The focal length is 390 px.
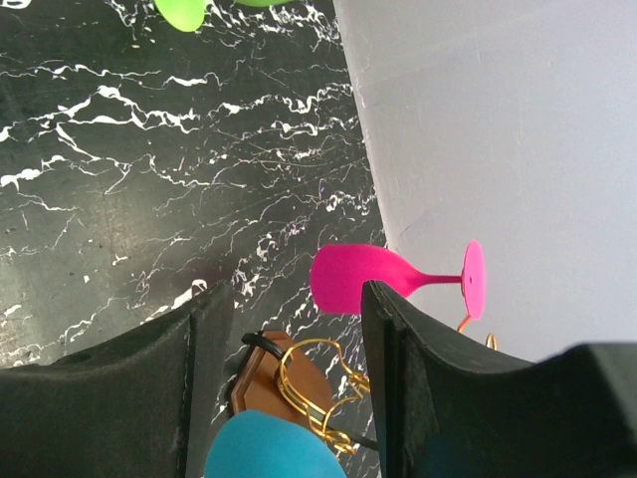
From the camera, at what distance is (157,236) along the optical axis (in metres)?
0.405

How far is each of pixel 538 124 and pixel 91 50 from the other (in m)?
0.672

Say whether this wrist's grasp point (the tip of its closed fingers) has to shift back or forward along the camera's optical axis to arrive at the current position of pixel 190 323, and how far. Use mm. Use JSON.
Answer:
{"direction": "back", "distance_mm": 49}

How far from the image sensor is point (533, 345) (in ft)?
2.674

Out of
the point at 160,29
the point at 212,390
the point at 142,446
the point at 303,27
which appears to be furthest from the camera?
the point at 303,27

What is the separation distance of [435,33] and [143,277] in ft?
2.105

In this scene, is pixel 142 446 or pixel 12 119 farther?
pixel 12 119

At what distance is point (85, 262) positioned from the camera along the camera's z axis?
0.344 m

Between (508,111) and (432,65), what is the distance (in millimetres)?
160

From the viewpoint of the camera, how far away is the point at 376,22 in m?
0.737

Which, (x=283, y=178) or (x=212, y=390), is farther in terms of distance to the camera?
(x=283, y=178)

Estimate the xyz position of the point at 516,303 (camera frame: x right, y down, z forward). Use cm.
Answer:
(40.6, 12.5, 80.3)

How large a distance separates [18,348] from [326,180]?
489 millimetres

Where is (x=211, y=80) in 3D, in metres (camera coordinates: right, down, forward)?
(-0.132, -0.199, 0.477)

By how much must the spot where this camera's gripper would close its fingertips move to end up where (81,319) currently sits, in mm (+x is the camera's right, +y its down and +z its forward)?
(-200, 50, 189)

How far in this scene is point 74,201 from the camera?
0.340m

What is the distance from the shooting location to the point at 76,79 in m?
0.347

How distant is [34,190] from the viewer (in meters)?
0.315

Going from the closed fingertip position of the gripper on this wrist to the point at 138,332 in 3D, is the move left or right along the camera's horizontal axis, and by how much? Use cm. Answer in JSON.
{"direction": "left", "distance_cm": 3.5}

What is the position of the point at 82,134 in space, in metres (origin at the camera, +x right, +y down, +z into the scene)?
(-0.213, -0.097, 0.349)

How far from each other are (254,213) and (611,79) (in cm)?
59.2

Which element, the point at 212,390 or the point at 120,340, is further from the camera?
the point at 212,390

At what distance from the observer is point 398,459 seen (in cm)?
9.9

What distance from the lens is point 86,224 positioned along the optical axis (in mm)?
346

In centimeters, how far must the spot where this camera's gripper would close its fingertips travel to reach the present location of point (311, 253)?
47.6

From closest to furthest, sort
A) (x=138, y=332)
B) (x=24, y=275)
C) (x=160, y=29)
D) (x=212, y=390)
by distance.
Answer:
(x=138, y=332)
(x=212, y=390)
(x=24, y=275)
(x=160, y=29)

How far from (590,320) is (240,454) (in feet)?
2.399
